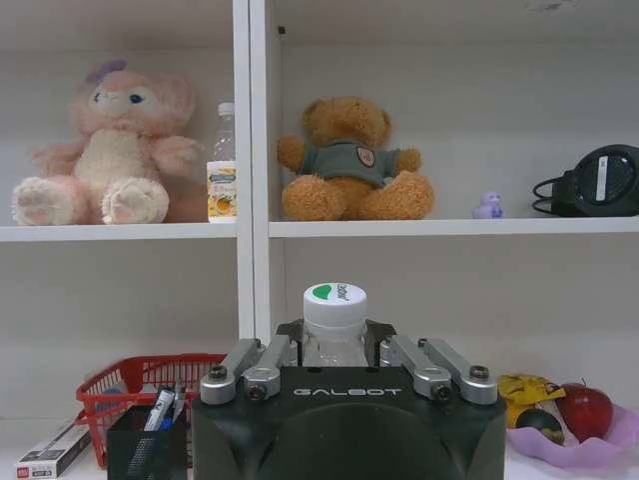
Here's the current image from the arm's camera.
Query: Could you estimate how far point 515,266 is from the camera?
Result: 70.8 centimeters
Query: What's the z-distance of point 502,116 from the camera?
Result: 70.3 centimeters
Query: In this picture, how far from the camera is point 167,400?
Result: 48.4 centimeters
